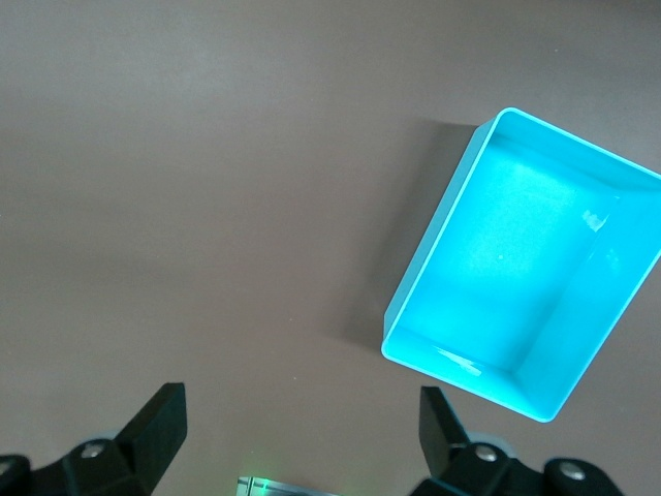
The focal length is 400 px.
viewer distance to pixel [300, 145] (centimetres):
54
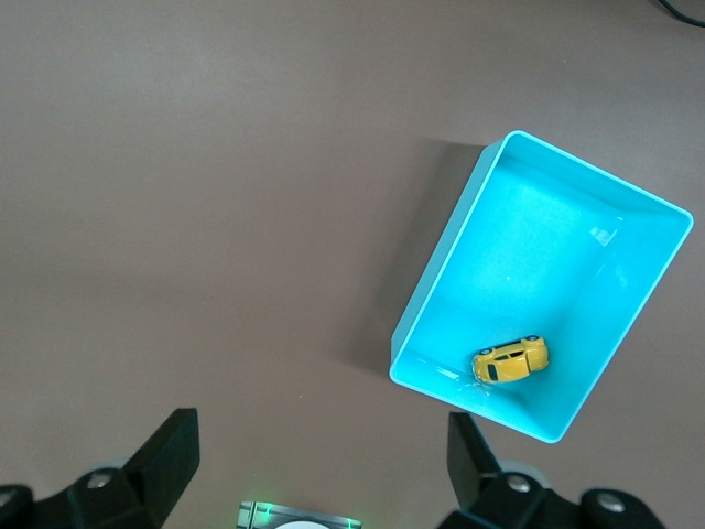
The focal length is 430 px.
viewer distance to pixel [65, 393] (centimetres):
62
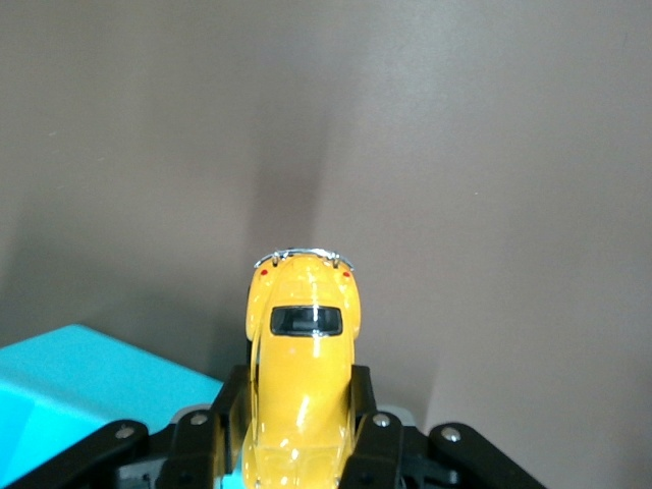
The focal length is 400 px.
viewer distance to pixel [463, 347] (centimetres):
31
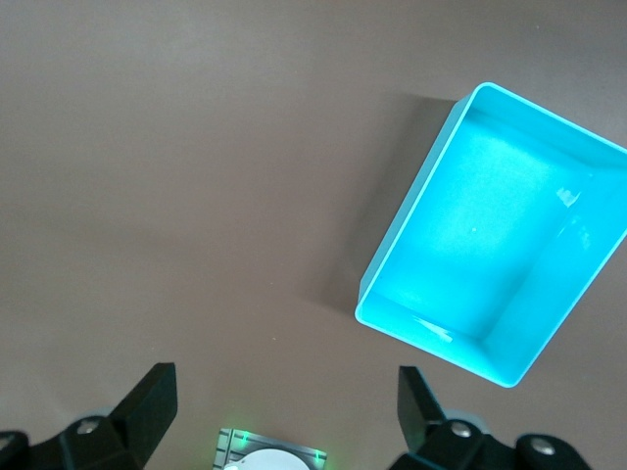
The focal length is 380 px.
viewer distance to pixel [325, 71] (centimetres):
51
